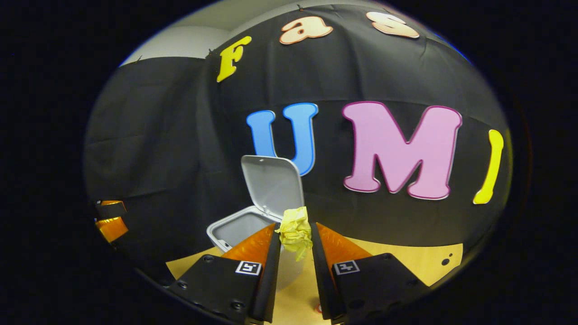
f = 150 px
Estimate depth: the crumpled paper near (295, 232). Reply in plain English. I'd estimate 118 millimetres.
How far does the camera sit from the point at (272, 242)? Reply in plain English. Somewhere near 99 millimetres.
How far back from the lens is the point at (368, 207)? Reply in plain English. It's roughly 479 millimetres from the lens.
